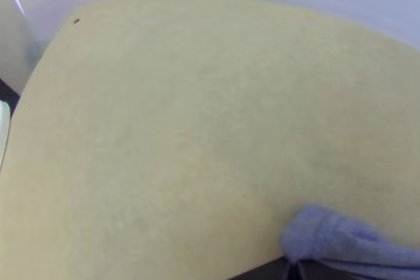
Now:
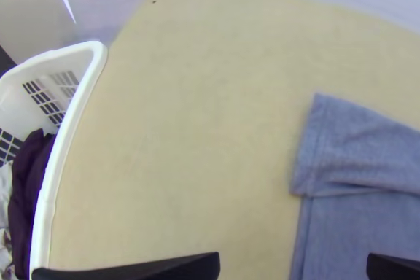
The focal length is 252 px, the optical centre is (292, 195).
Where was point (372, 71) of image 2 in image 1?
[417, 181]
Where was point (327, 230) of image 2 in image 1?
out of view
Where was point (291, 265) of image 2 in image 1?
out of view
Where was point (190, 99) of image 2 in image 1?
[95, 257]
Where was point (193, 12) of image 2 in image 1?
[114, 45]
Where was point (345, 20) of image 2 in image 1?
[376, 58]
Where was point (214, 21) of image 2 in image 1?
[139, 65]
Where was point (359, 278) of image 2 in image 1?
out of view
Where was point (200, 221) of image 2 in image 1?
out of view
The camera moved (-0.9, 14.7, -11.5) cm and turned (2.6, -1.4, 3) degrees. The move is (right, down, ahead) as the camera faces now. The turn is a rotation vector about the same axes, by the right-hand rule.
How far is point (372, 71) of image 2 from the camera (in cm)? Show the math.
Same point in image 1: (417, 181)
Lens distortion: too large to triangulate
Depth ≈ 27.2 cm
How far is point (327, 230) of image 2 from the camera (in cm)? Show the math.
Same point in image 1: out of view, so can't triangulate
Depth ≈ 21.7 cm
